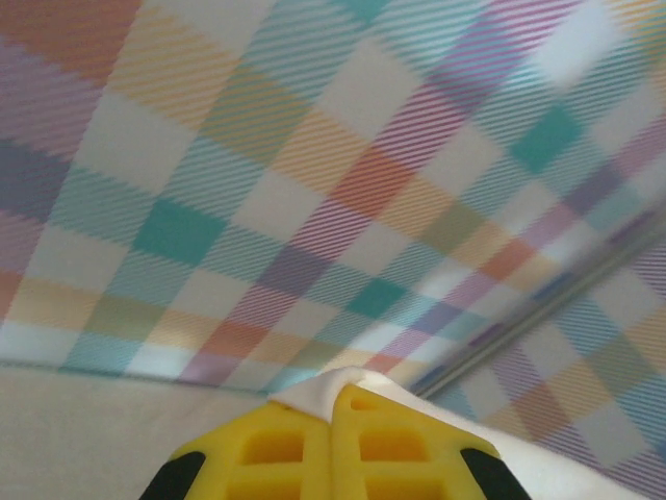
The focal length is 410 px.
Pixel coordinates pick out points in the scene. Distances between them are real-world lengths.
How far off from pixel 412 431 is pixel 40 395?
25.64 inches

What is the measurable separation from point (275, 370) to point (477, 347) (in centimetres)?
46.5

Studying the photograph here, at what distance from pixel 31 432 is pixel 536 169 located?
0.762m

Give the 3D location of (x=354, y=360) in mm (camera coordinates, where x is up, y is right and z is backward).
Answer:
(-222, 55, -830)

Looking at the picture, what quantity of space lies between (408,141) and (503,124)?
4.98 inches

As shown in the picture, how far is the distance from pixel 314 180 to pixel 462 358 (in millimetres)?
652

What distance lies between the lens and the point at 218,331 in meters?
0.644

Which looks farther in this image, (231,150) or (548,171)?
(548,171)

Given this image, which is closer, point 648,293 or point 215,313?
point 215,313

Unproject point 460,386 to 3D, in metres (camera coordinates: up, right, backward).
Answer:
(-0.321, 0.316, -0.965)

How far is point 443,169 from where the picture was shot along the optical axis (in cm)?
53.2

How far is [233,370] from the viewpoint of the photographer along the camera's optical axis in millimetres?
732

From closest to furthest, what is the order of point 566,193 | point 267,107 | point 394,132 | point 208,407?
point 267,107 < point 394,132 < point 566,193 < point 208,407

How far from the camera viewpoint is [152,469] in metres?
0.575

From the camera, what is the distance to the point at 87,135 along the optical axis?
385 millimetres

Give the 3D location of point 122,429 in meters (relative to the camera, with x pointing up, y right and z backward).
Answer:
(-0.258, -0.296, -0.586)

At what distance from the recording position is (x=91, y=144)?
15.41 inches

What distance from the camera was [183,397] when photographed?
2.247 ft

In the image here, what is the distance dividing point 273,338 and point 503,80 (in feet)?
1.662

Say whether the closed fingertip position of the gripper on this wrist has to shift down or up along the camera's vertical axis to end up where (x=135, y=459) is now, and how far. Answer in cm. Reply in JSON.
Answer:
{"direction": "down", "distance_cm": 25.8}

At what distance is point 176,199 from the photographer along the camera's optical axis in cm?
45.9

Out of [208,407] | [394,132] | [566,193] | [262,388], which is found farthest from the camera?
[262,388]

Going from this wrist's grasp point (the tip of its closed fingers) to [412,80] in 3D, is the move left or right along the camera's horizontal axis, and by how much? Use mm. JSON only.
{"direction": "right", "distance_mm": 90}

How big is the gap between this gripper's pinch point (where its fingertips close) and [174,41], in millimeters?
361

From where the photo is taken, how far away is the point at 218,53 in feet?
1.199

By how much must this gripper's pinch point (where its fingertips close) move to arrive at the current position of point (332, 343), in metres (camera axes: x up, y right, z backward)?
(-0.135, 0.009, -0.666)
